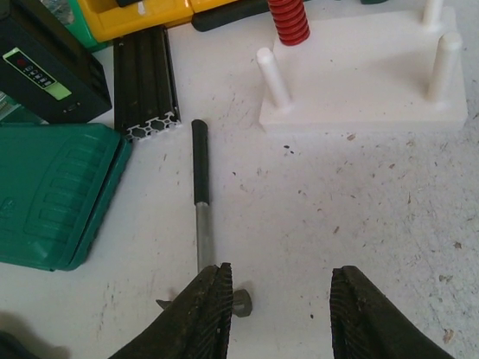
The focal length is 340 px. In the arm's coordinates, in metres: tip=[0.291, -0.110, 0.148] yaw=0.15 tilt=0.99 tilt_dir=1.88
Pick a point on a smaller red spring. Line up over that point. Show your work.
Smaller red spring: pixel (287, 9)
Spot straight below the gripper: (338, 327)
Offset right in the image ≈ -0.015 m
Offset up in the image ≈ 0.233 m
Image right, in the arm's axes = (cos(yaw), sin(yaw)) = (cos(0.15), sin(0.15)) = (0.989, 0.149)
Image up, in the arm's axes = (-sin(yaw), cos(yaw)) = (-0.149, 0.989)
Move = offset right * image right + offset up * image up = -0.015 * (0.989, 0.149) + 0.233 * (-0.149, 0.989) = (-0.050, 0.228) m
New position = tip + move = (0.291, -0.110) + (-0.050, 0.228) = (0.241, 0.118) m
Distance to move = sqrt((-0.050)^2 + 0.228^2) = 0.233 m
Lined up already (within 0.02 m)? 0.233 >= 0.02, so no
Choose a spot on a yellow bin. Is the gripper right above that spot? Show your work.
Yellow bin: pixel (110, 22)
Spot straight below the gripper: (338, 327)
Offset right in the image ≈ -0.218 m
Offset up in the image ≈ 0.302 m
Image right, in the arm's axes = (cos(yaw), sin(yaw)) = (cos(0.15), sin(0.15)) = (0.989, 0.149)
Image up, in the arm's axes = (-sin(yaw), cos(yaw)) = (-0.149, 0.989)
Move = offset right * image right + offset up * image up = -0.218 * (0.989, 0.149) + 0.302 * (-0.149, 0.989) = (-0.261, 0.266) m
New position = tip + move = (0.291, -0.110) + (-0.261, 0.266) = (0.030, 0.156) m
Distance to move = sqrt((-0.261)^2 + 0.266^2) = 0.373 m
Lined up (within 0.02 m)? 0.373 >= 0.02, so no
